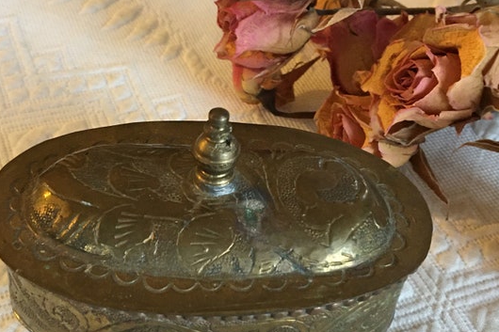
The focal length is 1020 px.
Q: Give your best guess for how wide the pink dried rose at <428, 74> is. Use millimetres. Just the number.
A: 47
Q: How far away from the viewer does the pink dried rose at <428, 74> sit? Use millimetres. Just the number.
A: 344
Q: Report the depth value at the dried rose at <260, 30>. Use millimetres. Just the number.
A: 359
